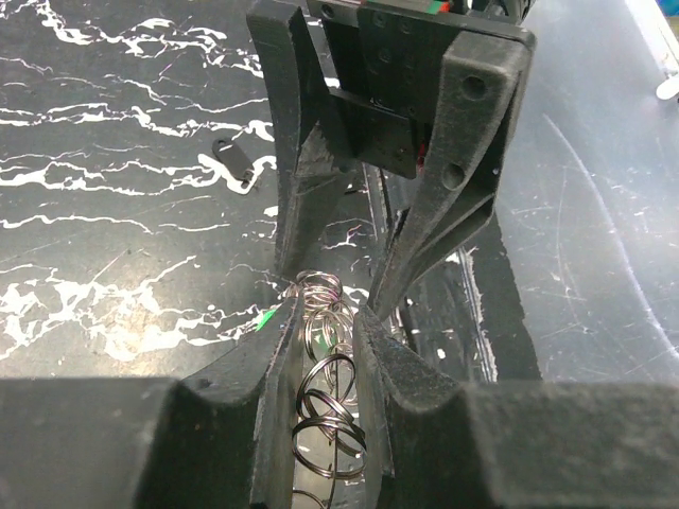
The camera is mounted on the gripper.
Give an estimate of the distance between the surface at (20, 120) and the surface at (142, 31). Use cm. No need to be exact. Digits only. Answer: 14
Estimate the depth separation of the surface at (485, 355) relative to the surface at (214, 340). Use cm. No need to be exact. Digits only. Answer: 6
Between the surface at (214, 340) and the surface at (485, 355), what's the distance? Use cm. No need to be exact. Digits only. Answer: 23
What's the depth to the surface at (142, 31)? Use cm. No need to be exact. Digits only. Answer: 39
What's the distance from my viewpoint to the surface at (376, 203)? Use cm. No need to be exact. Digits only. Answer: 39
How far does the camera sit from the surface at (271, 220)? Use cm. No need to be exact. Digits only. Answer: 35
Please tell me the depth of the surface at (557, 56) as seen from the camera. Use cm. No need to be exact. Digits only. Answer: 57
